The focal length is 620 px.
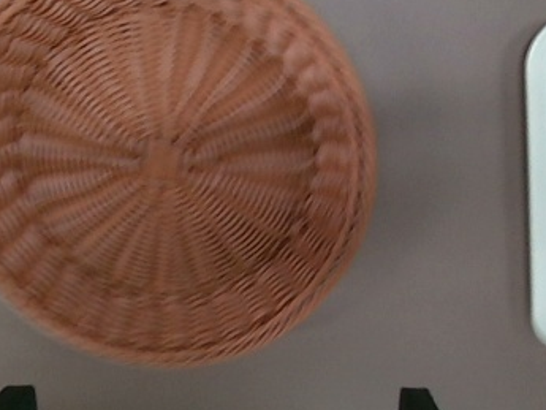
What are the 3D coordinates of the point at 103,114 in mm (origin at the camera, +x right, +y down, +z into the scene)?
(-123, -65, 442)

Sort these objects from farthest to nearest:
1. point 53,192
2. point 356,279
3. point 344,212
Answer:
point 356,279
point 53,192
point 344,212

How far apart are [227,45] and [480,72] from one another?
0.186 m

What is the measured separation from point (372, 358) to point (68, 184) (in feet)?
0.930

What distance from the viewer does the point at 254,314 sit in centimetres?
45.7

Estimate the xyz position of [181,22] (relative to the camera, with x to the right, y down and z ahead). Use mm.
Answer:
(-64, -126, 423)

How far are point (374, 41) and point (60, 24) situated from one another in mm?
218

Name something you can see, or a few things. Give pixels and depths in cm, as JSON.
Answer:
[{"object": "basket", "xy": [154, 152], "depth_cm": 45.0}]

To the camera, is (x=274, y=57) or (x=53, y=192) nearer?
(x=274, y=57)

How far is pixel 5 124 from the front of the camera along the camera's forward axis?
1.420 feet

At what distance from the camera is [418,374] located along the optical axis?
20.58 inches

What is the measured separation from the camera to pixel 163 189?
45.9 centimetres

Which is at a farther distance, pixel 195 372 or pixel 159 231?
pixel 195 372

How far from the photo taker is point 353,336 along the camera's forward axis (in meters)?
0.511

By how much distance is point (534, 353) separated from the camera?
1.703ft

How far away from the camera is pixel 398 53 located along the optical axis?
17.49 inches

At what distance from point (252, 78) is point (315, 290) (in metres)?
0.157

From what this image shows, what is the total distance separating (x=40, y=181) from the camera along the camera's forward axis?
1.498 ft
